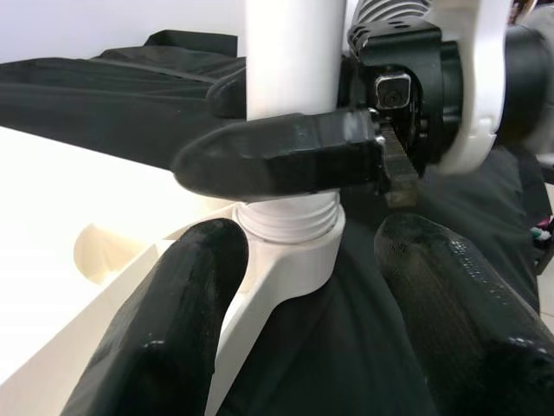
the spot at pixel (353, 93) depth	129 millimetres
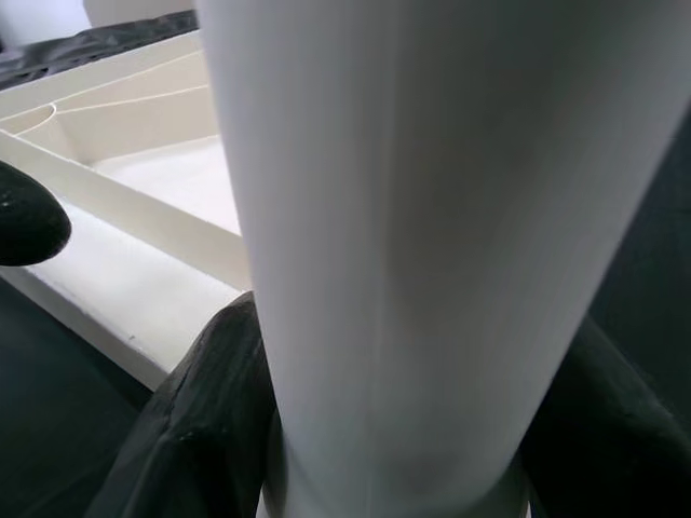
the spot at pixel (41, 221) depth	94 millimetres
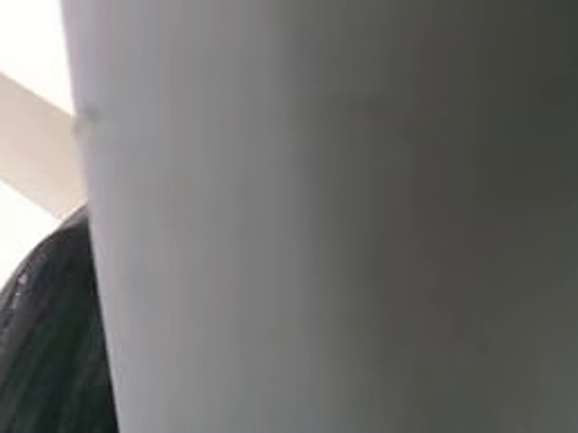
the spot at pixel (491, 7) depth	45 millimetres
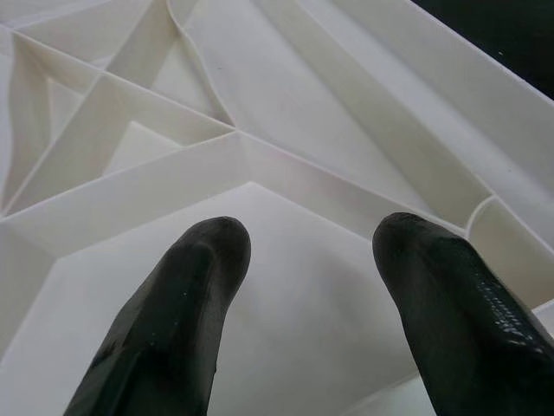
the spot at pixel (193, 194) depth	146 millimetres
